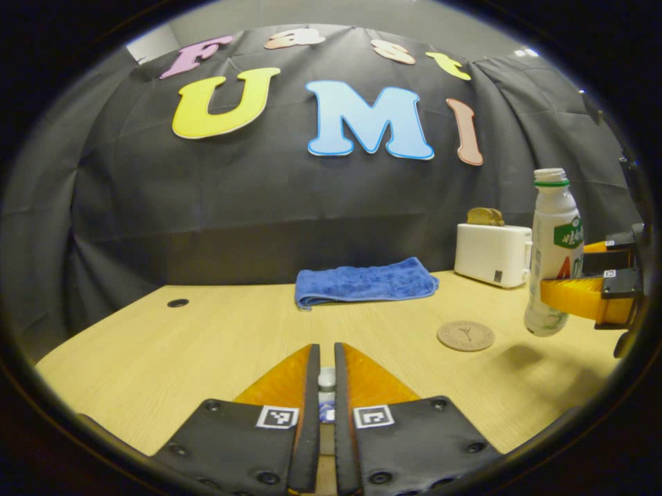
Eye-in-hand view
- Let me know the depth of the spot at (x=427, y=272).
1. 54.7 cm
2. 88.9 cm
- 1
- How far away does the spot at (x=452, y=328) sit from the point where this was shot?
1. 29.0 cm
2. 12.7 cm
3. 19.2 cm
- 1
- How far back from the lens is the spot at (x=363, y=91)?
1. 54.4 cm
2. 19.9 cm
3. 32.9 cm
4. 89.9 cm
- 1
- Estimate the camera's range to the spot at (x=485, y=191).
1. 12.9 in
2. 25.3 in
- 2
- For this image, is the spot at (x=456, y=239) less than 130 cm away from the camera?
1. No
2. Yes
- 2
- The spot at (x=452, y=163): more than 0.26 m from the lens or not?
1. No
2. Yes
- 2
